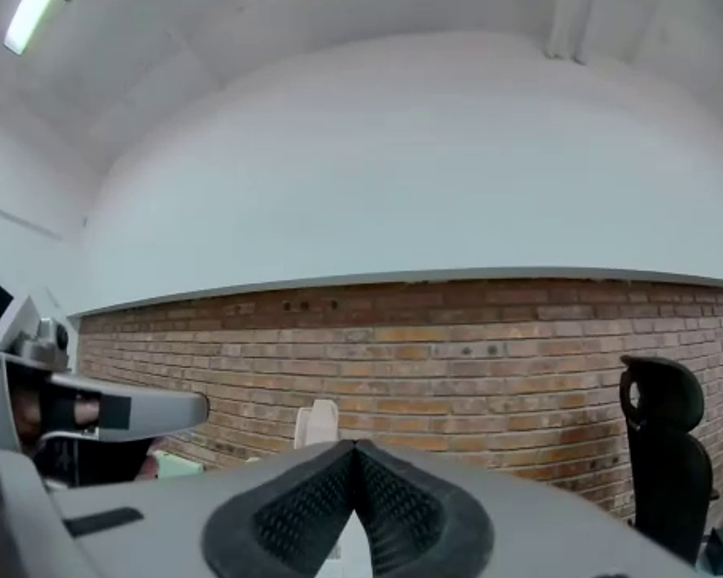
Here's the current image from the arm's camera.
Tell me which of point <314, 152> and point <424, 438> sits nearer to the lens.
Point <424, 438>

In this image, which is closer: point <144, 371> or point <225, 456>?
Point <225, 456>

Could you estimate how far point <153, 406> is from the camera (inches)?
4.0 inches

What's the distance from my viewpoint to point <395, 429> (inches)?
26.6 inches

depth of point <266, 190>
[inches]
36.4 inches

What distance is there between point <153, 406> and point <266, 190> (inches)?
38.7 inches

